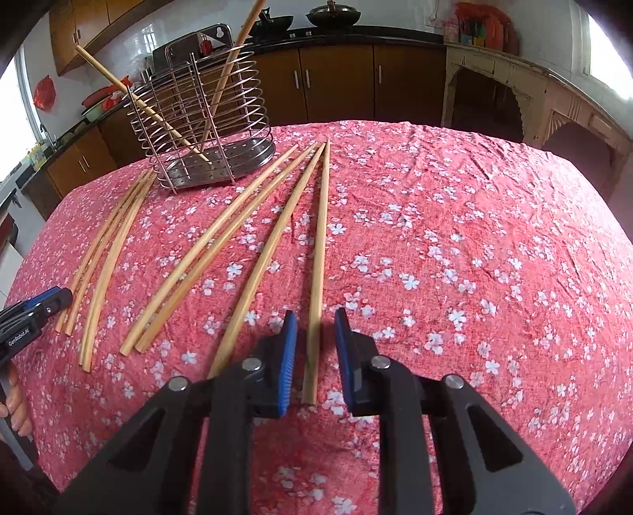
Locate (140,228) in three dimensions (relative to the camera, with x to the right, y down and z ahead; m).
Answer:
(-0.183, -0.031, 0.206)

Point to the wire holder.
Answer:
(206, 131)

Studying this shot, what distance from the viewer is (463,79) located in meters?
0.841

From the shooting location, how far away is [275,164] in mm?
233

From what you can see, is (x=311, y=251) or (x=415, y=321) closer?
(x=415, y=321)

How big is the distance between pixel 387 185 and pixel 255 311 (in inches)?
6.08

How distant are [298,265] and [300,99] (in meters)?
1.289

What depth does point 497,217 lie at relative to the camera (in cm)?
17.1

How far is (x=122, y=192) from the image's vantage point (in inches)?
10.76

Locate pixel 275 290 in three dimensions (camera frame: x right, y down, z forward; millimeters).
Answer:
(-25, 20, 146)

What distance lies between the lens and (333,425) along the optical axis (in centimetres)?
9.5

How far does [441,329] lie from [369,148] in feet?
0.689

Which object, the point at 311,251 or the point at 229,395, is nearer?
the point at 229,395

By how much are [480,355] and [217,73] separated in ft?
4.857

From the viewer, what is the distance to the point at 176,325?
0.135 m

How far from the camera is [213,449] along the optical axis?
0.042 m

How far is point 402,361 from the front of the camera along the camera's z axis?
11.1 cm

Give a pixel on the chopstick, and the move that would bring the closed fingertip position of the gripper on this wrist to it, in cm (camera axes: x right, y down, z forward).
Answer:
[319, 269], offset (0.1, -2.9, 1.9)

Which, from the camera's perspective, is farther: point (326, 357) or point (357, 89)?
point (357, 89)
